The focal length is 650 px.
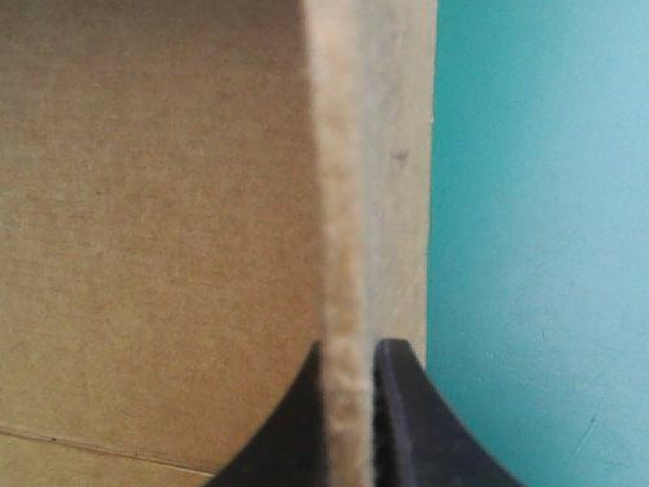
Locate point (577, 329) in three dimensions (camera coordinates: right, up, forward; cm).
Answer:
(15.4, -5.3, 39.5)

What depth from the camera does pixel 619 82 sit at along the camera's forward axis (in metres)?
0.44

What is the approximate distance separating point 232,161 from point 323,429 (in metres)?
0.11

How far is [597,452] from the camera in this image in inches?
14.46

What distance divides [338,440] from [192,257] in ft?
0.39

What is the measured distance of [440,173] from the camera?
0.47 meters

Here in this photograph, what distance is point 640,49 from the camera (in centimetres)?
44.6

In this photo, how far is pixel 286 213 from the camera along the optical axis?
0.614 ft

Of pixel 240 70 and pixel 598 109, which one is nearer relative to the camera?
pixel 240 70

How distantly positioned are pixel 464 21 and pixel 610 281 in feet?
0.78

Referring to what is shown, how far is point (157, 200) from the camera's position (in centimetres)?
19.5

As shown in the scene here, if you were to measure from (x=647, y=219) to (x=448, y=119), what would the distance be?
0.16 metres

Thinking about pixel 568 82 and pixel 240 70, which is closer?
pixel 240 70

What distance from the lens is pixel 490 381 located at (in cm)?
40.4

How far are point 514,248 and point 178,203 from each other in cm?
29.0

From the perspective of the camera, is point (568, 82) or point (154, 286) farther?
point (568, 82)

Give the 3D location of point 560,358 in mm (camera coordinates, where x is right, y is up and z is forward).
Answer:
(143, -70, 393)

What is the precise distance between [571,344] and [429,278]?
100 millimetres

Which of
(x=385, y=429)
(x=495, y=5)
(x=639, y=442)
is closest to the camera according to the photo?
(x=385, y=429)

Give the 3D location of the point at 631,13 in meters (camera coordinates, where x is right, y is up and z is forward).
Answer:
(0.222, 0.166, 0.458)

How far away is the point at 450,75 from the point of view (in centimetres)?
49.7

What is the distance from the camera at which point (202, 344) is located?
0.669 ft

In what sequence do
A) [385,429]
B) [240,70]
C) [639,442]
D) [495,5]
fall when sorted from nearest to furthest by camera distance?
[385,429]
[240,70]
[639,442]
[495,5]
